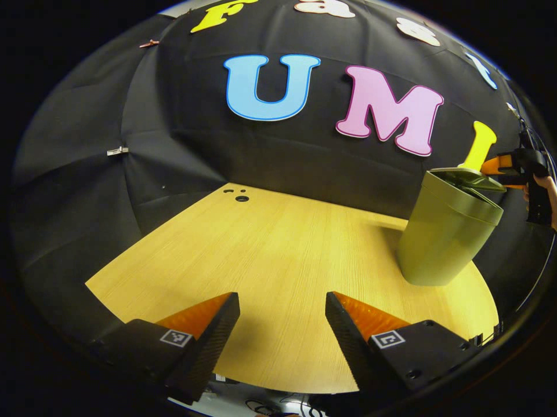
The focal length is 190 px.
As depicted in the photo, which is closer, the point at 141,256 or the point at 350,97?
the point at 141,256

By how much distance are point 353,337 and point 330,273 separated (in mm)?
344

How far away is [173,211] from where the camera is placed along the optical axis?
0.814 meters

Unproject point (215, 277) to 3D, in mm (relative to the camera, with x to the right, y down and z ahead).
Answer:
(-133, 161, 350)

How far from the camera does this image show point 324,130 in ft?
1.863

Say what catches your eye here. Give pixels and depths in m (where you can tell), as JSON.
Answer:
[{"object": "olive-green bin", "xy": [444, 237], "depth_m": 0.276}, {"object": "wooden table", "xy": [273, 249], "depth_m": 0.471}, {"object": "metal clip", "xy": [116, 151]}]

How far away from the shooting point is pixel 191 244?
1.456 ft

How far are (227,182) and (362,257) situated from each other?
67.0 cm

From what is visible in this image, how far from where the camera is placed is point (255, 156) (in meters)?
0.704

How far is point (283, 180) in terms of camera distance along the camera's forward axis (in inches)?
29.51

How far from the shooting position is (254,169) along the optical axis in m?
0.747

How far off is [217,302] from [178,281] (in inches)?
10.33

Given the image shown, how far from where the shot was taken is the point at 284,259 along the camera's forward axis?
1.431 feet

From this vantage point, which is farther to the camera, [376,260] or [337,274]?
[376,260]

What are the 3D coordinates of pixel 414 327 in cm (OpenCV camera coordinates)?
(7.4, 7.5, 6.1)

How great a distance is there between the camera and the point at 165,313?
23.6cm

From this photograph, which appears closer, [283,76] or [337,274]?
[337,274]

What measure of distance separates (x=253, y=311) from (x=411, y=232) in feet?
1.458
